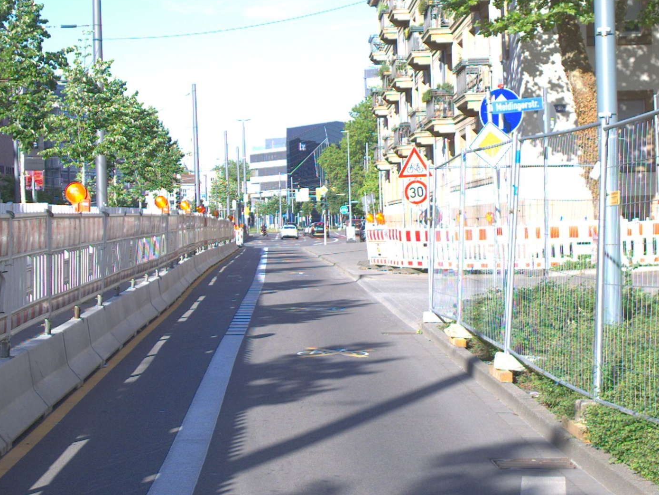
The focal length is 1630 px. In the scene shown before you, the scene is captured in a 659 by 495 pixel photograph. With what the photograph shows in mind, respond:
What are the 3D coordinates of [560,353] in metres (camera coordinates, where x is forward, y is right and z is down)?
(14.47, 2.04, 0.93)

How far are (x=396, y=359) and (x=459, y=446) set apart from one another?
649 cm

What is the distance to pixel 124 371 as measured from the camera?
53.2 feet

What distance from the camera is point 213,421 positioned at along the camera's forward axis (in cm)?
1239

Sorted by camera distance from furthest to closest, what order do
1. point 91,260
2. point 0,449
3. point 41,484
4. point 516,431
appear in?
point 91,260 > point 516,431 > point 0,449 > point 41,484

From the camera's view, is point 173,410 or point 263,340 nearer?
point 173,410

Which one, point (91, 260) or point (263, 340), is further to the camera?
point (263, 340)

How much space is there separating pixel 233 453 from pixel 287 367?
5927mm

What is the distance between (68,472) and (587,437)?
3.33m

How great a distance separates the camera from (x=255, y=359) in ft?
57.4

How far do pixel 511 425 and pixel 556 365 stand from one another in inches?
63.3

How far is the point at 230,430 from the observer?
11873 mm

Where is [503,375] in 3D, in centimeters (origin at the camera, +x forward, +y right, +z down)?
(1448, 154, 112)

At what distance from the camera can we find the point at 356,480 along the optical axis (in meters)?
9.72

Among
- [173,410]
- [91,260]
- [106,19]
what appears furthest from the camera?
[106,19]

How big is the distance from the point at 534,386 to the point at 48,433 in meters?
4.48

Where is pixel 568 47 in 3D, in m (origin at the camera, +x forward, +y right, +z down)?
(41.03, 6.00, -4.98)

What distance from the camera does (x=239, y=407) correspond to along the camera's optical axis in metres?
13.2

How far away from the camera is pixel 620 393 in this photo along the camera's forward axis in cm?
1101

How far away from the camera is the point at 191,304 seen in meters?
27.7

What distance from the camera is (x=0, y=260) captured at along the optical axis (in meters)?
10.9

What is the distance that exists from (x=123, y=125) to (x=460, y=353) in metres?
26.3

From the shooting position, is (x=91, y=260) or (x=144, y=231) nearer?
(x=91, y=260)
